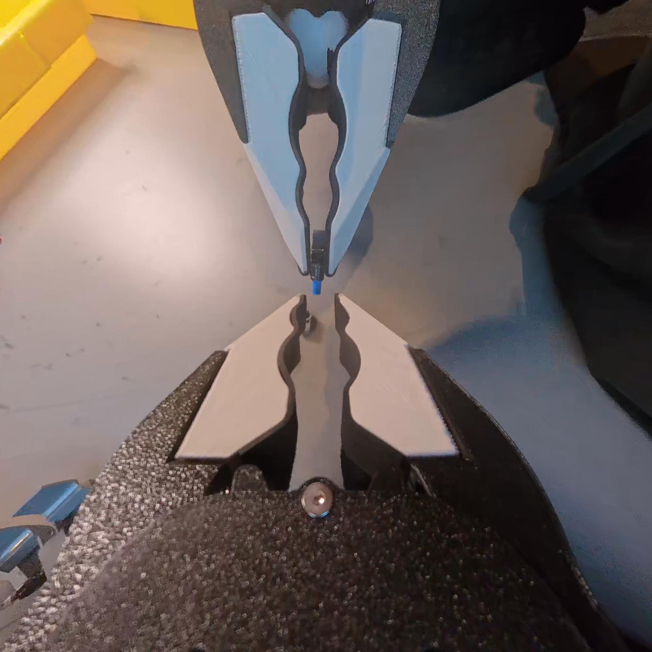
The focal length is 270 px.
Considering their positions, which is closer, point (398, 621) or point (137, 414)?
point (398, 621)

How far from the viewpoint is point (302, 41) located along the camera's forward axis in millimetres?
123

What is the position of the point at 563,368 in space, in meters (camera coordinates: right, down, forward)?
(0.142, 0.026, 0.164)

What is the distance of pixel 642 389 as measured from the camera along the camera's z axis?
0.428 ft

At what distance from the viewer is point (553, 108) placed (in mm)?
218

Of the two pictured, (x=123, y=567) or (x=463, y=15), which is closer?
(x=123, y=567)

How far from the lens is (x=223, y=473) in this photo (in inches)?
2.38

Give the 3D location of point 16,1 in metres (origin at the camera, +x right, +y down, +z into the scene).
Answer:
(-0.292, -0.306, 0.258)

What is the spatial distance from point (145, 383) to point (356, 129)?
191 mm

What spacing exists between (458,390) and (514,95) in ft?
0.910

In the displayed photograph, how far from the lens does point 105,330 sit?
0.632 ft

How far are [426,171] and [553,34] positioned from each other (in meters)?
0.151

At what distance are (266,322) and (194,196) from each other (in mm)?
171

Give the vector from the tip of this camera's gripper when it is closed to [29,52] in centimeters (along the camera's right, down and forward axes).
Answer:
(-23.8, -20.5, 6.7)

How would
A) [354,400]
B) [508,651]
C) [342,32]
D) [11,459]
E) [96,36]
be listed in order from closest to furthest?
[508,651]
[354,400]
[342,32]
[11,459]
[96,36]

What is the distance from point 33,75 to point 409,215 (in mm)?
330

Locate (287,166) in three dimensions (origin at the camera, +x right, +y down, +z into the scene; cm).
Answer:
(-1.7, -7.1, 12.3)

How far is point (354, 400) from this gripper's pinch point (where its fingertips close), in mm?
83

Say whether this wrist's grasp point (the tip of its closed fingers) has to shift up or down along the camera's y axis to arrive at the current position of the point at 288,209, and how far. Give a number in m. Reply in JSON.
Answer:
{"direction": "up", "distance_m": 0.041}

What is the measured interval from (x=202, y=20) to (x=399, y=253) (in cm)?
14.8

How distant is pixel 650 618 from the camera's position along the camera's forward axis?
0.129 meters

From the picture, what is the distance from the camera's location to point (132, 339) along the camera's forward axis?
18.9cm

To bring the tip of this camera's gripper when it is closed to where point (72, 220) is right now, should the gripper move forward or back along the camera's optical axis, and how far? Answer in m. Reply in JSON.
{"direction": "forward", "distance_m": 0.069}

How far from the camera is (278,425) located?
0.070m

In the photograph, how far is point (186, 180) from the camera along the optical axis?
0.225 m

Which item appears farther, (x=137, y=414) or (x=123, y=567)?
(x=137, y=414)

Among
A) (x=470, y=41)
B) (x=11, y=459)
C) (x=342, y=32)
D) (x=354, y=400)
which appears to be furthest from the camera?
(x=470, y=41)
